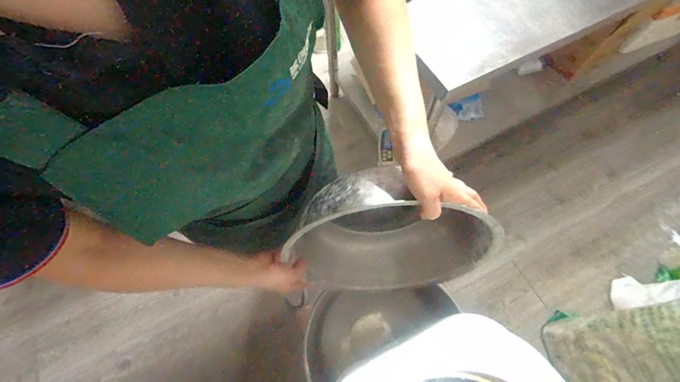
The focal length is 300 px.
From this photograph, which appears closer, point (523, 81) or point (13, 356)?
point (13, 356)

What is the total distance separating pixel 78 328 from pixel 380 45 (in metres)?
1.335

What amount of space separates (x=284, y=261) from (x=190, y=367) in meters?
0.801

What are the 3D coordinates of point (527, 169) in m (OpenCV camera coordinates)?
(0.763, -0.088, 1.230)

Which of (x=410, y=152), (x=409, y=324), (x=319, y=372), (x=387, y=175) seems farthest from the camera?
(x=409, y=324)

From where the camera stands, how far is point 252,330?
1.037m

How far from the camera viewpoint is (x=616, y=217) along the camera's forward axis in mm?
1154

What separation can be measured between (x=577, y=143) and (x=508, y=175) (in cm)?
27.2

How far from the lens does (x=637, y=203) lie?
1123 mm

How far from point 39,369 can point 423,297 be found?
122.7 centimetres

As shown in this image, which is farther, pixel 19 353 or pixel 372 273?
pixel 19 353

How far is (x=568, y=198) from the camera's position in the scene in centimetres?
115.8

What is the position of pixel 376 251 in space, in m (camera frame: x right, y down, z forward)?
(0.075, 0.125, 0.620)

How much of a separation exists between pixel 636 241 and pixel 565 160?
1.185ft

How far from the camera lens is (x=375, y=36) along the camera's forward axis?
1.061 feet

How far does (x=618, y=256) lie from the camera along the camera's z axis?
3.446 ft

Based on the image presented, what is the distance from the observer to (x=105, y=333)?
1032mm

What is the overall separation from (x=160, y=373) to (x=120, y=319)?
25.0 cm

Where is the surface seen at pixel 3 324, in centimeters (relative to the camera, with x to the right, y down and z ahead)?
(-112.0, 44.5, 100.6)

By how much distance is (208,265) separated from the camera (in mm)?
428

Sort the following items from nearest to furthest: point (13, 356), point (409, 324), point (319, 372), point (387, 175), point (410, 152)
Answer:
point (410, 152) < point (387, 175) < point (319, 372) < point (409, 324) < point (13, 356)

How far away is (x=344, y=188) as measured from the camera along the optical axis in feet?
1.388

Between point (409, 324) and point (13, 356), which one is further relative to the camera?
point (13, 356)
